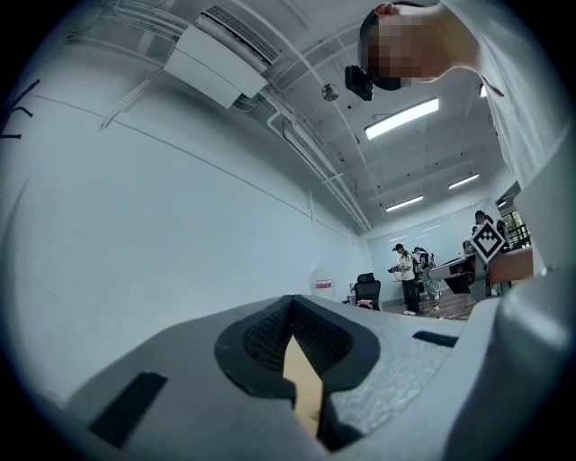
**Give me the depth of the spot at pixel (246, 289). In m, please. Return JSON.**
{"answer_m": 1.00}

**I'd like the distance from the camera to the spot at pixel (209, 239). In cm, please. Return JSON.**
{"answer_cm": 90}

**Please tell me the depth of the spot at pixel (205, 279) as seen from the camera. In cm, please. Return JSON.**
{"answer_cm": 79}

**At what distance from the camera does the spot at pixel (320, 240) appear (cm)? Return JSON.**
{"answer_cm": 229}

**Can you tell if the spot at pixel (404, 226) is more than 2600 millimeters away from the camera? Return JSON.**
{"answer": true}

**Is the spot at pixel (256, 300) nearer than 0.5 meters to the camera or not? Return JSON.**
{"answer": false}

